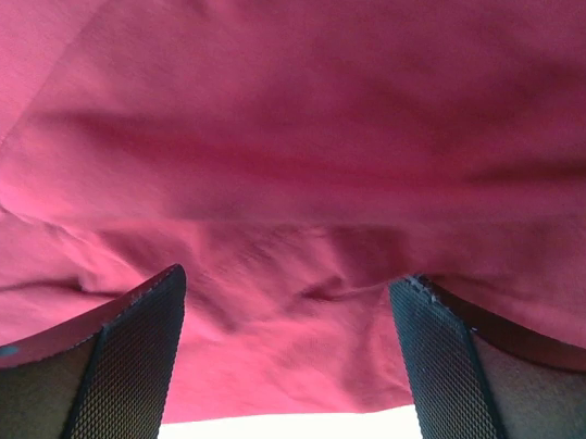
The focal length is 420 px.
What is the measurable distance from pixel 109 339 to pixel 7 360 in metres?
0.021

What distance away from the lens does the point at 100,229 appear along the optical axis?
175 millimetres

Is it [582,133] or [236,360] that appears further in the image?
[236,360]

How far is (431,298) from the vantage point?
11.1 cm

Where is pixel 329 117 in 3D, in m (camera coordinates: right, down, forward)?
(0.011, -0.030, 0.123)

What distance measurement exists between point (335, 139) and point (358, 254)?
43 millimetres

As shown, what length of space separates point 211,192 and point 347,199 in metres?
0.048

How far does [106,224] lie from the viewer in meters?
0.172

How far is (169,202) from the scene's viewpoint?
0.514 feet

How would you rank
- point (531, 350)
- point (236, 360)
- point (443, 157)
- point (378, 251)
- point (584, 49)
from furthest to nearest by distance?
1. point (236, 360)
2. point (378, 251)
3. point (443, 157)
4. point (584, 49)
5. point (531, 350)

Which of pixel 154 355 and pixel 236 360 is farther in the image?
pixel 236 360

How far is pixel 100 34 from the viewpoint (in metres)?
0.128

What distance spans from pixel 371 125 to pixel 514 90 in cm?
3.7

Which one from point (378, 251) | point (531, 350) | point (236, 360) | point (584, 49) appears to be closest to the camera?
point (531, 350)

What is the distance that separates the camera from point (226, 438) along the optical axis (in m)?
0.260

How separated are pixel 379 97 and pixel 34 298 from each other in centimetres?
21.3

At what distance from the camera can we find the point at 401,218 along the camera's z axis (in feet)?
0.438

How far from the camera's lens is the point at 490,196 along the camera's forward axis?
121 millimetres

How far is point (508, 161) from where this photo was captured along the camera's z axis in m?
0.115

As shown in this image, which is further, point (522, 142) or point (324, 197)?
point (324, 197)

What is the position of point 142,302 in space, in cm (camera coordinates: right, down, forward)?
(-3.9, 2.1, 10.8)

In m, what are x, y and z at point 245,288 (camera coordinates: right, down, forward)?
(-0.020, 0.028, 0.173)

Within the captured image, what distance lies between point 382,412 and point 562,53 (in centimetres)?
16.8
